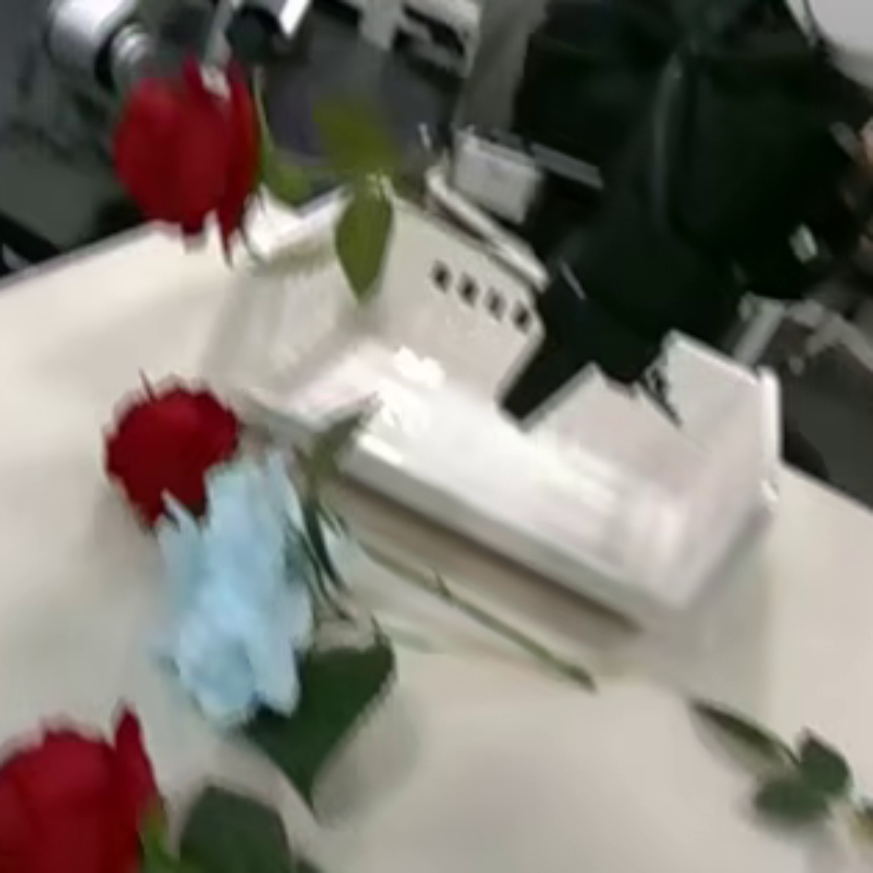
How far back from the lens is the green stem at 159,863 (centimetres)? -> 39.4 cm
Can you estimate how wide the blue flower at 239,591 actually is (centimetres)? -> 6.5 cm
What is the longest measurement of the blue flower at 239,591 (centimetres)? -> 12.0 cm
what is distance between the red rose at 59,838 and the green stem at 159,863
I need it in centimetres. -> 4.2 cm
